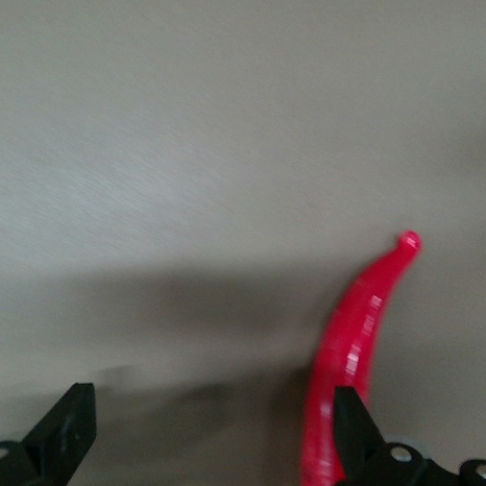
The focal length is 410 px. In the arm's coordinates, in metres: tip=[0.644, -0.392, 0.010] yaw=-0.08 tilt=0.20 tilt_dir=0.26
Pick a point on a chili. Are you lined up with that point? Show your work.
Chili: pixel (358, 330)
Spot straight below the gripper: (210, 377)
Gap right in the image: about 0.064 m
Gap up in the image: about 0.021 m
Image right, in the arm's axes = (cos(yaw), sin(yaw)) = (cos(-0.08), sin(-0.08)) = (0.997, -0.080)
Image up, in the arm's axes = (-sin(yaw), cos(yaw)) = (0.080, 0.997)
Move = gap right * image right + gap up * image up = 0.064 * (0.997, -0.080) + 0.021 * (0.080, 0.997) = (0.065, 0.016) m
Goal = tip + move = (0.644, -0.392) + (0.065, 0.016) = (0.709, -0.376) m
Distance to move = sqrt(0.065^2 + 0.016^2) = 0.067 m
Lined up (within 0.02 m)? 0.067 >= 0.02, so no
